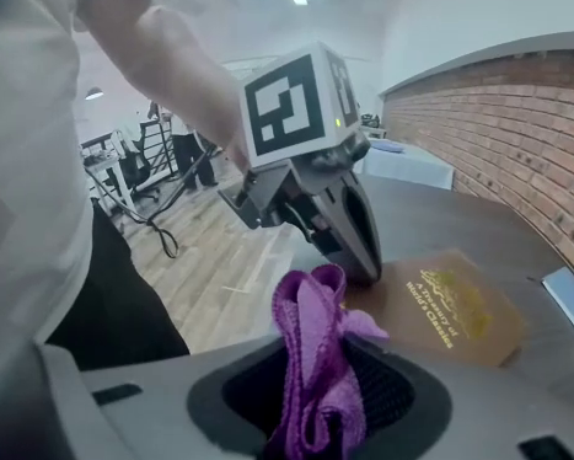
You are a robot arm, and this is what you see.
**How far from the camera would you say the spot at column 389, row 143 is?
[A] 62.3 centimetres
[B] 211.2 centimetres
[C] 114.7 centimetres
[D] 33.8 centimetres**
C

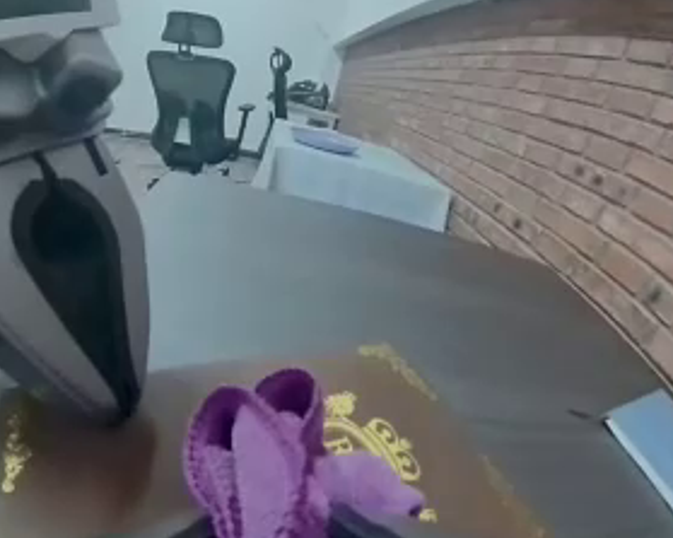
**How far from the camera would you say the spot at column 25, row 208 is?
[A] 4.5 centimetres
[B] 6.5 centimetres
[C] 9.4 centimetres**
C

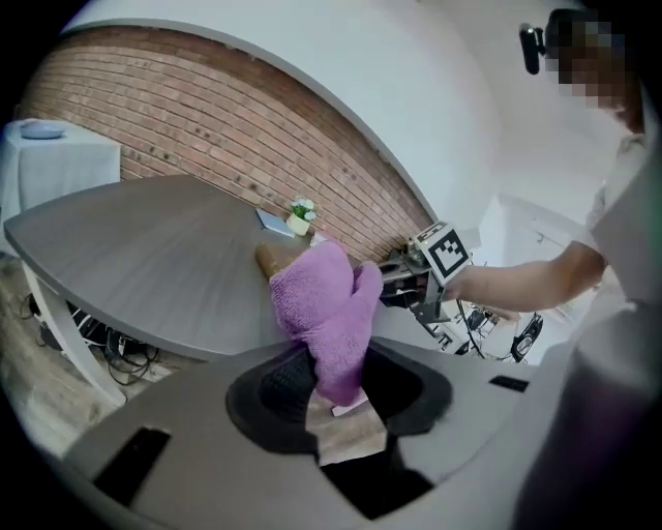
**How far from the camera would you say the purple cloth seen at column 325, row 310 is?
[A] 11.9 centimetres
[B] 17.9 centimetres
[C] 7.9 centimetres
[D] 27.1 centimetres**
C

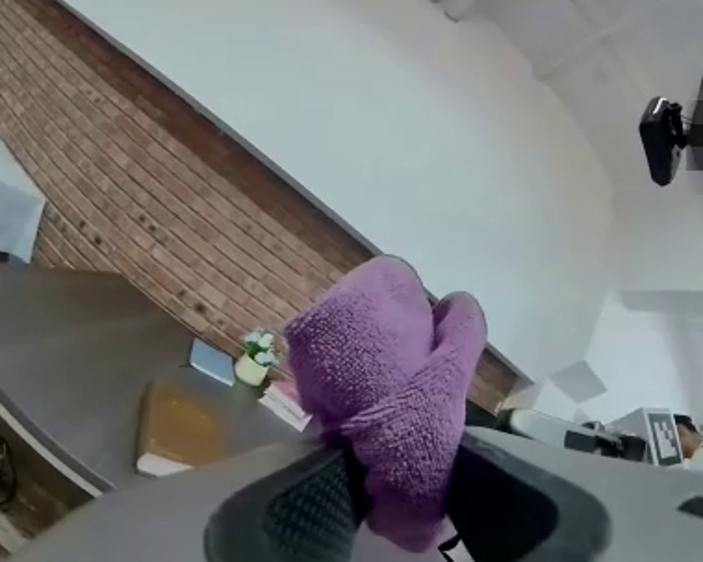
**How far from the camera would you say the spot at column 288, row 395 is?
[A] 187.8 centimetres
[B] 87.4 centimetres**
B

